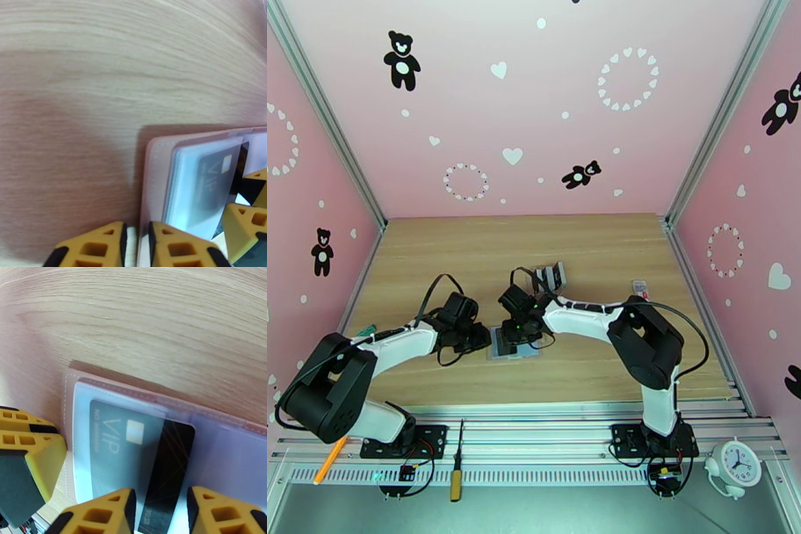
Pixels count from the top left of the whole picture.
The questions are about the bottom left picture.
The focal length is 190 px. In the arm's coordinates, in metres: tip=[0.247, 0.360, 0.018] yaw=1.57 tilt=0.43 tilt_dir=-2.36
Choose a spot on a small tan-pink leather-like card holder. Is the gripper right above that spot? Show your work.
Small tan-pink leather-like card holder: at (252, 462)
Spot straight below the gripper: (167, 486)
Error right in the image ≈ 0.043 m
Error up in the image ≈ 0.019 m
Image right, in the arm's axes = (cos(yaw), sin(yaw)) = (cos(1.57), sin(1.57)) = (0.001, 1.000)
Image up, in the arm's axes = (-sin(yaw), cos(yaw)) = (-1.000, 0.001)
Move = error right × image right + error up × image up = 0.043 × (0.001, 1.000) + 0.019 × (-1.000, 0.001) = (-0.019, 0.043) m
Target = tip + move = (0.247, 0.360) + (-0.019, 0.043) = (0.228, 0.403) m
Distance to move = √((-0.019)² + 0.043²) = 0.047 m
Lined up (within 0.02 m)? 0.047 ≥ 0.02, so no
